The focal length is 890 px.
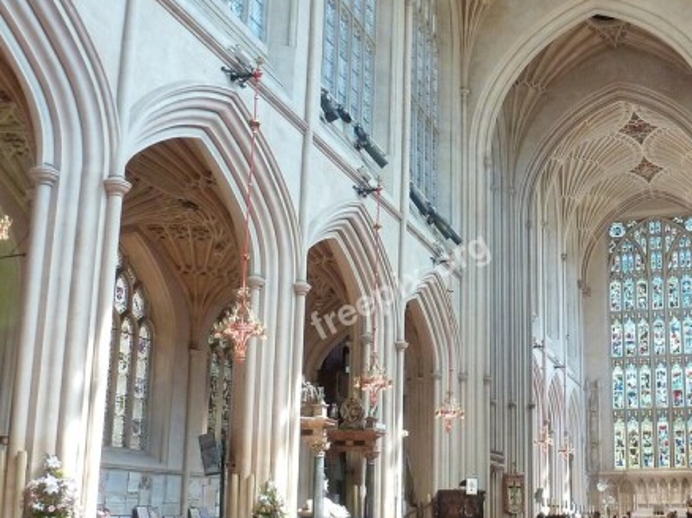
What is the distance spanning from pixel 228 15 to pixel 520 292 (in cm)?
1659

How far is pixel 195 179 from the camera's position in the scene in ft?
50.2

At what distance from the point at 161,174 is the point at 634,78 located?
18.9 m

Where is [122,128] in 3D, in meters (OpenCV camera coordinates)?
(-2.63, -1.53, 11.10)

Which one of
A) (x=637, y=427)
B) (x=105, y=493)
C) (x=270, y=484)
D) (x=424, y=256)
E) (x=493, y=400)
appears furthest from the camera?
(x=637, y=427)

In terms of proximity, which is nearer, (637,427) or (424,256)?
(424,256)

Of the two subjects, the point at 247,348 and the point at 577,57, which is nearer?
the point at 247,348

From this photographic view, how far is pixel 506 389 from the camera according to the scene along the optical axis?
26301mm

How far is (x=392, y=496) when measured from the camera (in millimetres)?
17583

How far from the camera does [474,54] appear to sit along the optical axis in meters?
25.4

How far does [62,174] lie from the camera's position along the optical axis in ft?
34.0

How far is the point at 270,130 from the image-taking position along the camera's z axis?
14450 mm

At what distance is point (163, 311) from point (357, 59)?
6967mm

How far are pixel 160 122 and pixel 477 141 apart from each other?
14052mm

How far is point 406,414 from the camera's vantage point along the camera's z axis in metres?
22.0

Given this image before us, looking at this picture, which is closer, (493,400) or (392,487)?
(392,487)

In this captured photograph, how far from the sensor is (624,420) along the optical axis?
38619mm

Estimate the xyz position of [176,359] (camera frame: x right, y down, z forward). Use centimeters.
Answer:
(-374, 225, 2009)

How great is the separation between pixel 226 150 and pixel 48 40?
11.8 feet

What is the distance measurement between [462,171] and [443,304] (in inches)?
165

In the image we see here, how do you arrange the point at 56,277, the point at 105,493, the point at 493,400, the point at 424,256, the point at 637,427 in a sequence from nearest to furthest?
the point at 56,277, the point at 105,493, the point at 424,256, the point at 493,400, the point at 637,427

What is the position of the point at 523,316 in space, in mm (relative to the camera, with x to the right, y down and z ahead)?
(5707, 1844, 28010)

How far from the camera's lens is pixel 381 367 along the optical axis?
17.3 m
